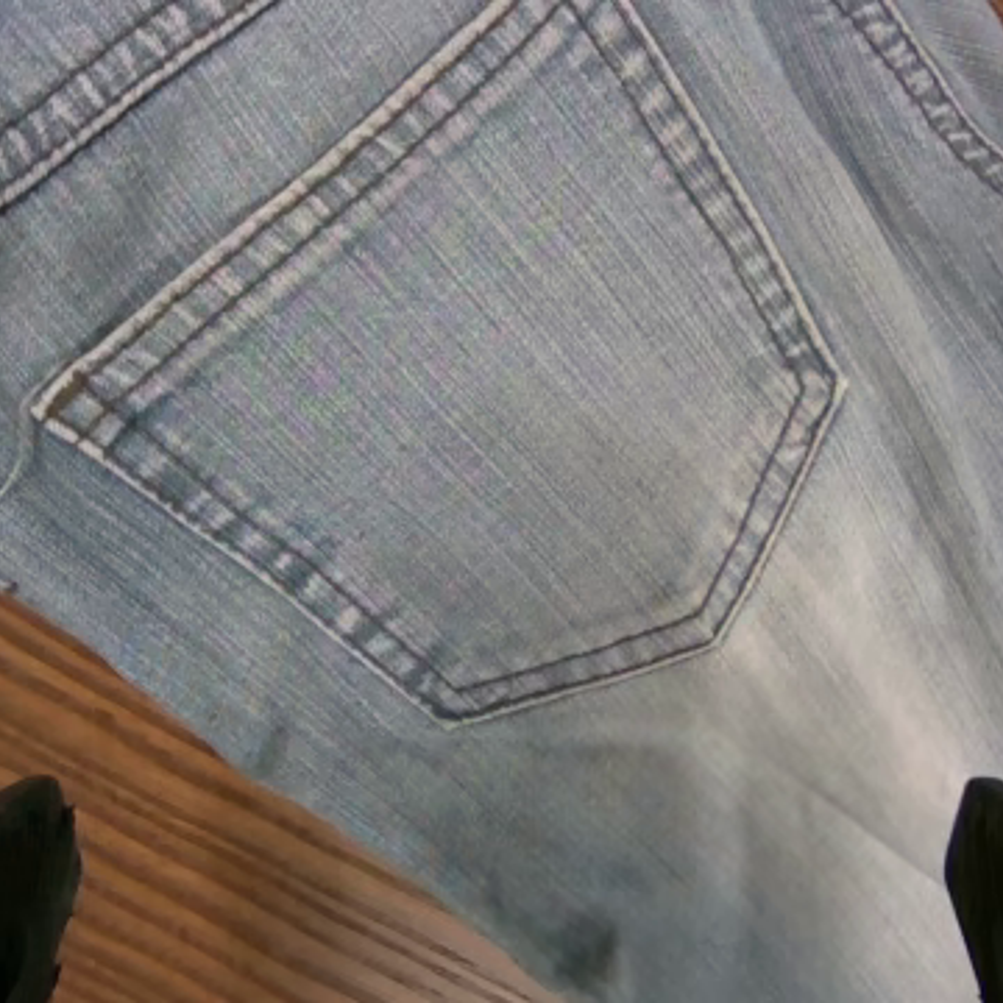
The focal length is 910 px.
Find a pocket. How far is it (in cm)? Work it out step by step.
Position in the image: (472, 394)
Edge pixels: (301, 174), (706, 645)
Size in pixels = √((706 − 301)² + (645 − 174)²) = 621 px
Physical size ≈ 15.0 cm
Distance from the camera = focal length × physical size / size in pixels = 910 × 15.0 / 621 = 22.0 cm
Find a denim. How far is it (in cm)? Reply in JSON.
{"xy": [558, 380], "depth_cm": 21.3}
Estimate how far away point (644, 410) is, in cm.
22.1
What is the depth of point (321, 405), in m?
0.196
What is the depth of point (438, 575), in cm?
21.2
